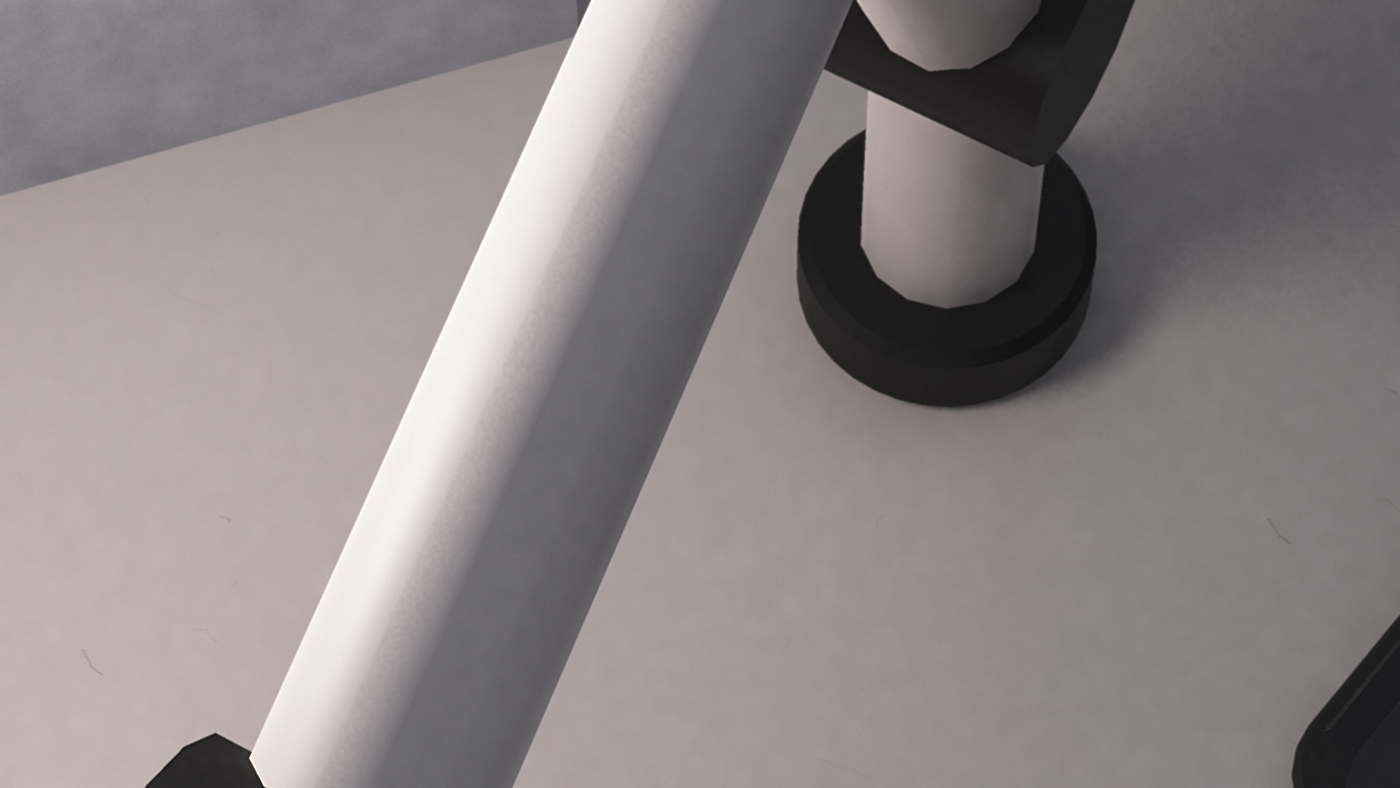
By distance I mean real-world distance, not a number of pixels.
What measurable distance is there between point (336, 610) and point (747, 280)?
1.679ft

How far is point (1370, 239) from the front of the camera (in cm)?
148.6

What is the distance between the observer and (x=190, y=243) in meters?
1.489

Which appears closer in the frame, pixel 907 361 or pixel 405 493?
pixel 405 493

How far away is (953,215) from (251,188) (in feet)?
0.868

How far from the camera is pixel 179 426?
145.6cm

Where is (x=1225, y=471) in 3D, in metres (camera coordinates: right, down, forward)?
(0.175, 0.026, 1.444)

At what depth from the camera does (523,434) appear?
0.988 metres

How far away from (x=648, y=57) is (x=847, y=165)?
449 mm

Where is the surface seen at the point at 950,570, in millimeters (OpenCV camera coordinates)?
(83, 58, 1428)

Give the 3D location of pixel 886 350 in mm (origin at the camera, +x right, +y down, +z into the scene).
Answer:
(62, -14, 1430)

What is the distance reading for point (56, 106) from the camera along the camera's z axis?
4.795 feet

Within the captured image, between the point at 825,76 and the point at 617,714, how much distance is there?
25.3cm

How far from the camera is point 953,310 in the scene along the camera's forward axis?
1.434m

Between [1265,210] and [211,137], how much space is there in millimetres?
366

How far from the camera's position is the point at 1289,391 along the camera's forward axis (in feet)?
4.784

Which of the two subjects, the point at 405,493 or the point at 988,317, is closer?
the point at 405,493

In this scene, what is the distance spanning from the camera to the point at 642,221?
1.004 metres

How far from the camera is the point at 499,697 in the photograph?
97.9 cm

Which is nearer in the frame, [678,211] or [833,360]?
[678,211]

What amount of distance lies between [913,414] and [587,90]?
0.455m
